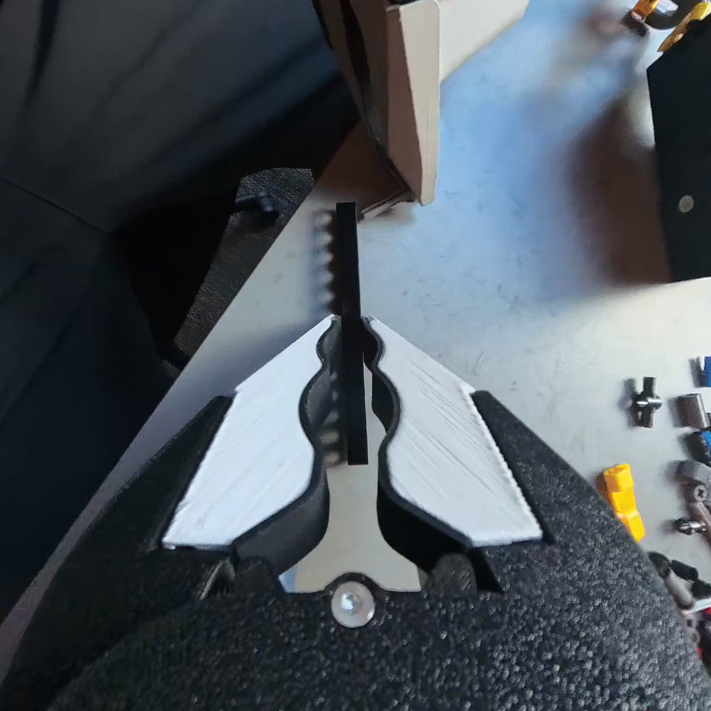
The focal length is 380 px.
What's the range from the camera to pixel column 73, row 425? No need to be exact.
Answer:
23cm.
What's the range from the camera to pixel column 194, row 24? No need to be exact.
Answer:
24cm.
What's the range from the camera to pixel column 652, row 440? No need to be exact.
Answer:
18cm.
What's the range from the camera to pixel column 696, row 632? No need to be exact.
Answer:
18cm.
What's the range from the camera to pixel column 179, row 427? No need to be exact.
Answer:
14cm.
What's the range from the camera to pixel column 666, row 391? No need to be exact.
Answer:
19cm.
